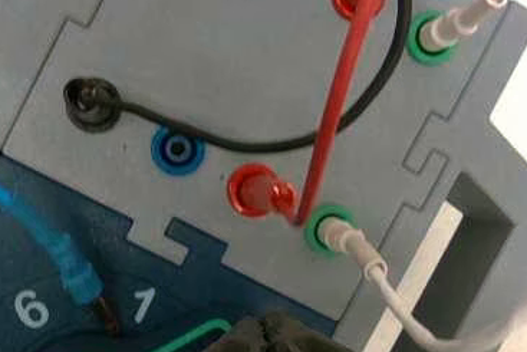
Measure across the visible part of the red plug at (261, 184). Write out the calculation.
True size ≈ 1.3 cm
Edges: (261, 164), (261, 216)
Size in the image = 216 - 164 = 52 px
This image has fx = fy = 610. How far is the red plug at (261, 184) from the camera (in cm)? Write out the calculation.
Distance from the camera = focal length · true size / size in the image = 610 · 1.3 / 52 = 15.2 cm
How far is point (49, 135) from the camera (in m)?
0.150
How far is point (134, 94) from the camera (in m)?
0.152
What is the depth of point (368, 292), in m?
0.166
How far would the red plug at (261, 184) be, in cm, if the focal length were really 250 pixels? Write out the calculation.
Distance from the camera = focal length · true size / size in the image = 250 · 1.3 / 52 = 6.2 cm
